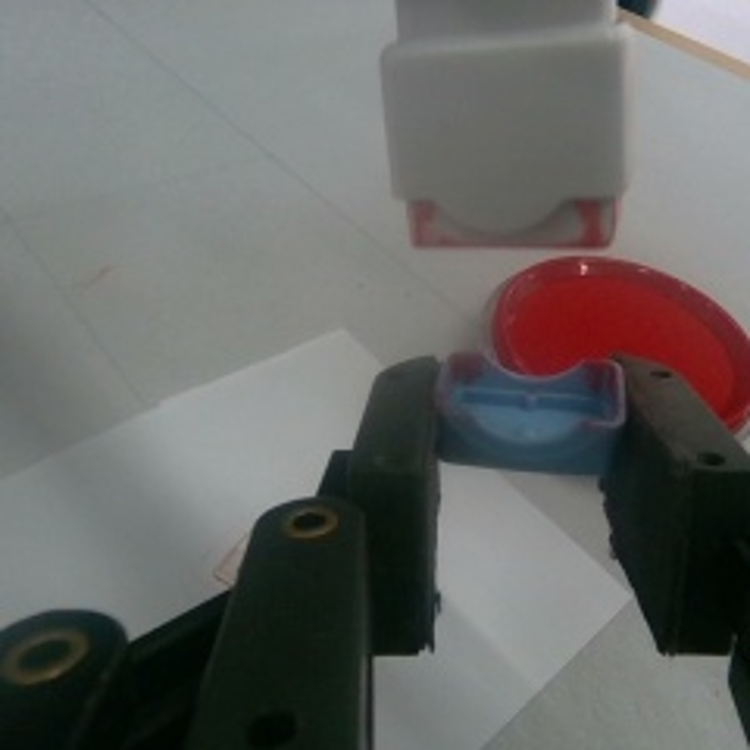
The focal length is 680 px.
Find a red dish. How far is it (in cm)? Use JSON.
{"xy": [629, 335], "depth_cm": 19.2}
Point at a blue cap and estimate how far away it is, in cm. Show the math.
Position in the image: (526, 414)
Endpoints: (437, 410), (624, 420)
Span in the image = sqrt((624 - 437)**2 + (420 - 410)**2) = 187 px
Real span ~ 2.3 cm
Depth = focal length * real span / span in the image = 680 * 2.3 / 187 = 8.4 cm
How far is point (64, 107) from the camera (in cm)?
25.6
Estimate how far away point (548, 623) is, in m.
0.14
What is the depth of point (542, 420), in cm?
8.2
